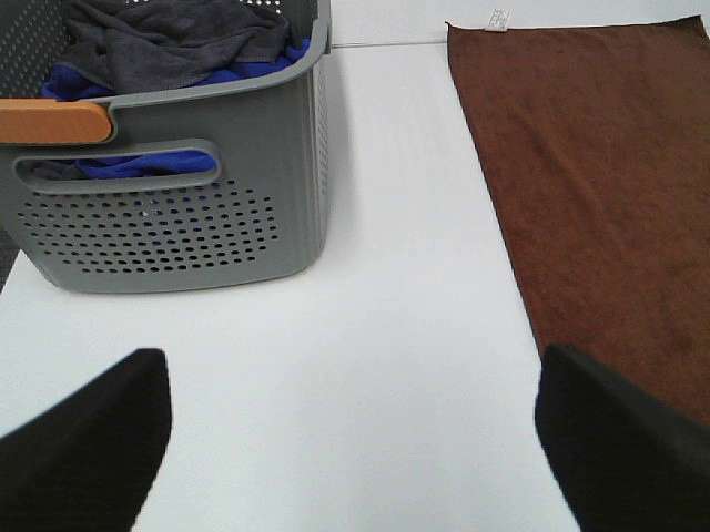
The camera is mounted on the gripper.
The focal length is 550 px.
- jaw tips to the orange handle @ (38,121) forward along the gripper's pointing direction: 8.0 in
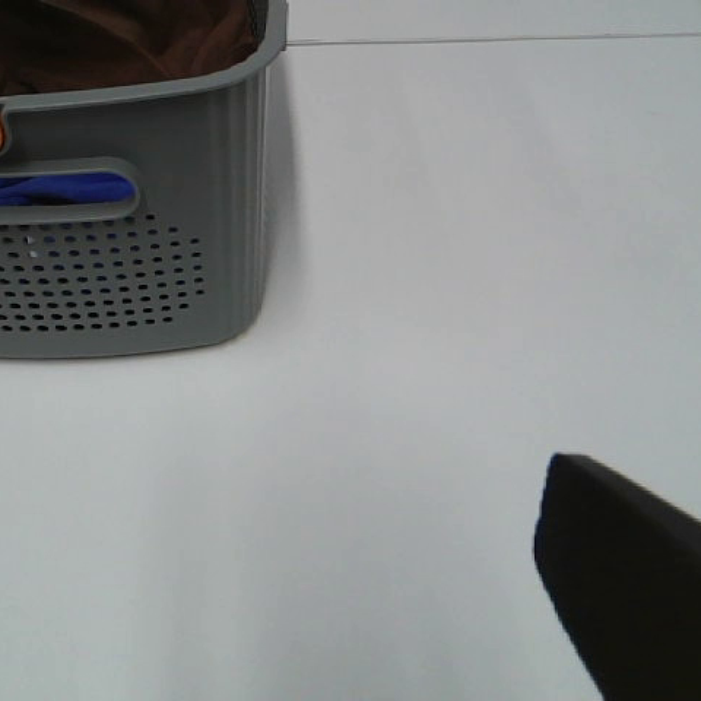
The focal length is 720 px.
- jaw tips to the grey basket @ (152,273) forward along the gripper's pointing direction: 10.6 in
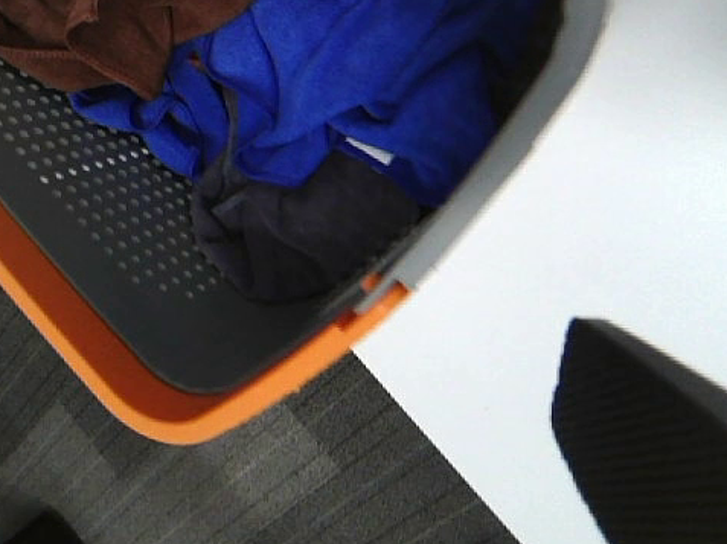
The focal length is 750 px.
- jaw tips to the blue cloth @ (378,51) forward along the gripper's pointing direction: 9.3 in
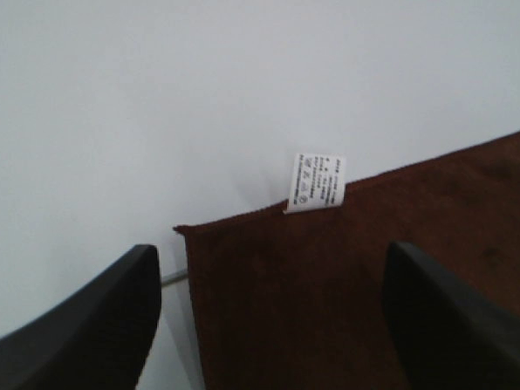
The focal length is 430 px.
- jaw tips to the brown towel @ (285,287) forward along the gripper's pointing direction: 2.7 in
